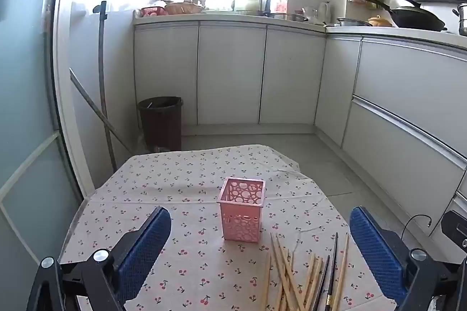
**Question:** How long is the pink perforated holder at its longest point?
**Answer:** ~12.0 cm

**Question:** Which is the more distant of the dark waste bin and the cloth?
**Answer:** the dark waste bin

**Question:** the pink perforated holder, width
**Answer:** ~6.9 cm

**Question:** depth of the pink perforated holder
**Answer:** ~38.0 cm

